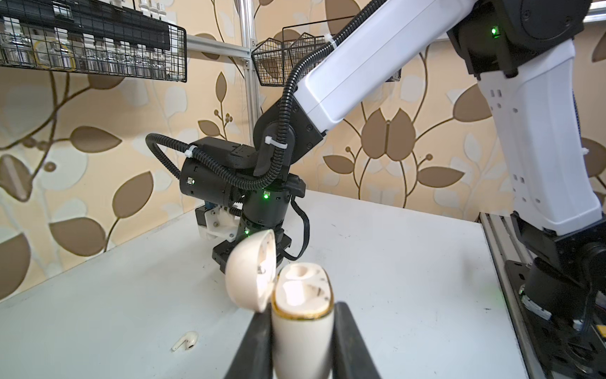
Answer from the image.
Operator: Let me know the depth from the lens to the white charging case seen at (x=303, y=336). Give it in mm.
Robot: 73 mm
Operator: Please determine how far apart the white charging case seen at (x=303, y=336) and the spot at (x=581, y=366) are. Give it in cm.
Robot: 39.0 cm
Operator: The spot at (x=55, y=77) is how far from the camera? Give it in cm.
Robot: 41.7 cm
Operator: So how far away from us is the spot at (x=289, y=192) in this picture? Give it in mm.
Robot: 275 mm
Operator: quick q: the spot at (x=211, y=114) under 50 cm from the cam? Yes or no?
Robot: No
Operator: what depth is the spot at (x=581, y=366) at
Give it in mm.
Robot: 267 mm
